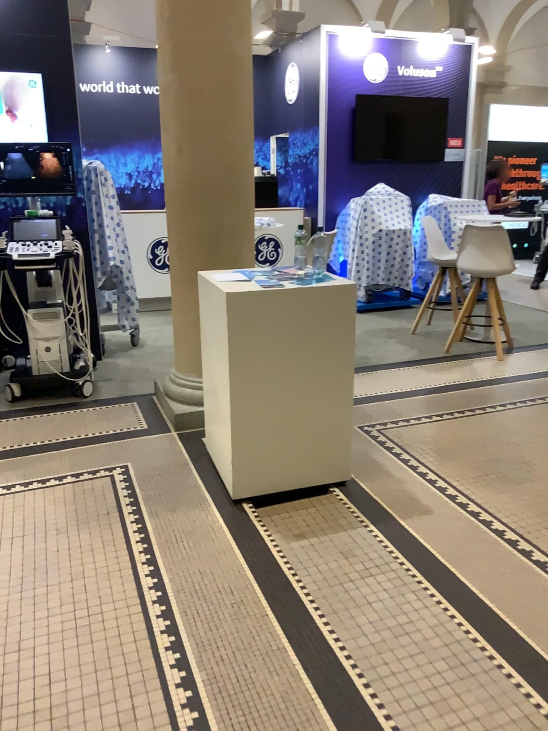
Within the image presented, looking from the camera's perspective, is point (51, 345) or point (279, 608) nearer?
point (279, 608)

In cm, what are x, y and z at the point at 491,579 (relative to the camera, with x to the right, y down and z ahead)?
(81, 82, 224)

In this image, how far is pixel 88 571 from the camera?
90.8 inches

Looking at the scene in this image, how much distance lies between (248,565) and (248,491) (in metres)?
0.49

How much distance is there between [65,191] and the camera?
13.6ft

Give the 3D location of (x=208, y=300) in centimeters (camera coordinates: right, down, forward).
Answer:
(-30, -27, 287)

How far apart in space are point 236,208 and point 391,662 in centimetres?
253

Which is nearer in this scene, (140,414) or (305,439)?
(305,439)

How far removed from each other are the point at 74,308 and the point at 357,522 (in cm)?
251

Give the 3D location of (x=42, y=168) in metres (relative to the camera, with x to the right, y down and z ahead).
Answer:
(-1.52, -1.25, 4.02)

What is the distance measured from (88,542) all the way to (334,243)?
1.83 meters

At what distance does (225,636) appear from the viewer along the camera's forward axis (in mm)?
1977

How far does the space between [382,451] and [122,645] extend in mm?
1790

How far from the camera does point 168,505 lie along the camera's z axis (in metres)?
2.77

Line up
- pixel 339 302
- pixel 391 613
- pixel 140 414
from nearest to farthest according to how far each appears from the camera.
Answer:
1. pixel 391 613
2. pixel 339 302
3. pixel 140 414

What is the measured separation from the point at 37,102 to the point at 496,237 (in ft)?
11.8

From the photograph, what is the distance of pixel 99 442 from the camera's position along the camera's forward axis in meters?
3.44

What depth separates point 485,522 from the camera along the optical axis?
2.61 m

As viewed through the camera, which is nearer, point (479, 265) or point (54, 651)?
point (54, 651)

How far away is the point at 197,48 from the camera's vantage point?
10.5ft

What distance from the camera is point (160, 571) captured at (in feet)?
7.53

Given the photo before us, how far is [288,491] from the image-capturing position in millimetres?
2879

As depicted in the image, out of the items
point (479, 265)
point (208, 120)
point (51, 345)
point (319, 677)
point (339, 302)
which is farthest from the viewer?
point (479, 265)
